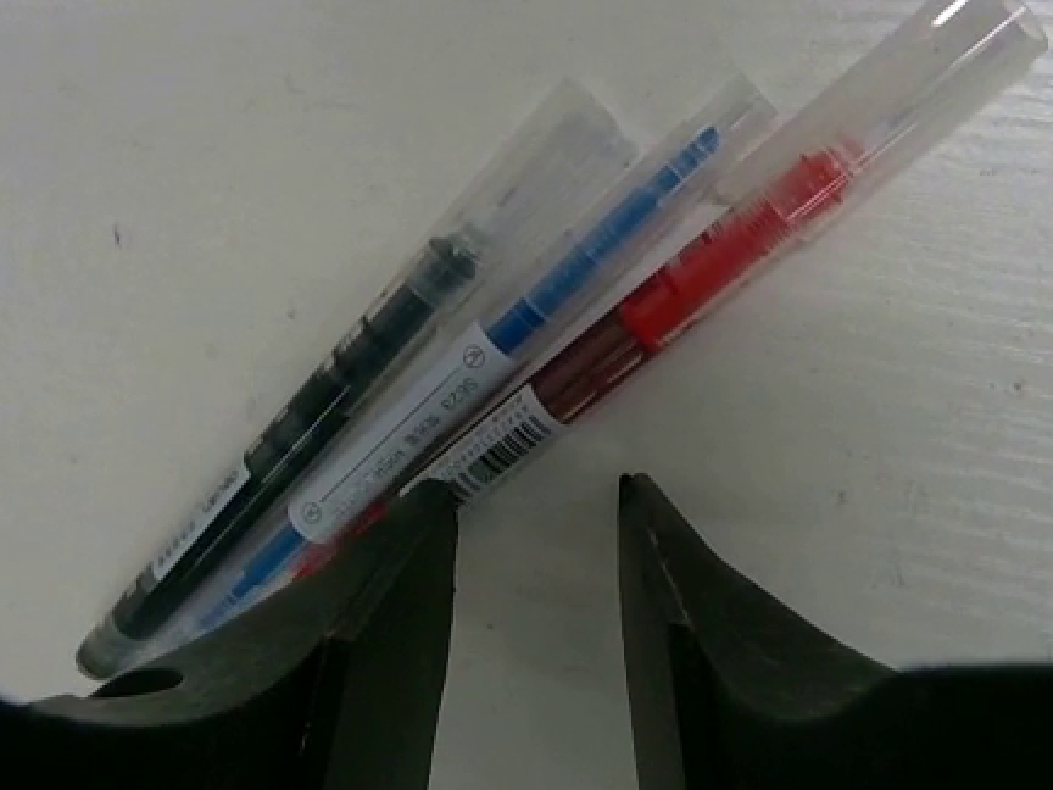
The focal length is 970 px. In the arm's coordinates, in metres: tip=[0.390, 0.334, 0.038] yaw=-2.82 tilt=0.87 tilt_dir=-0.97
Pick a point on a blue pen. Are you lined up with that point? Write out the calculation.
Blue pen: at (708, 145)
Going straight down, the gripper lands at: (548, 491)
Gap right in the picture ≈ 0.028 m
Gap up in the picture ≈ 0.051 m
Picture right, in the arm's axes = (cos(yaw), sin(yaw)) = (cos(-2.82), sin(-2.82)) = (-0.949, -0.316)
Picture up, in the arm's axes = (-sin(yaw), cos(yaw)) = (0.316, -0.949)
Move = gap right * picture right + gap up * picture up = 0.028 * (-0.949, -0.316) + 0.051 * (0.316, -0.949) = (-0.010, -0.057) m
Target = tip + move = (0.390, 0.334) + (-0.010, -0.057) = (0.380, 0.277) m
Distance to move = sqrt((-0.010)^2 + (-0.057)^2) = 0.058 m
Lined up (within 0.02 m)? 0.058 >= 0.02, so no
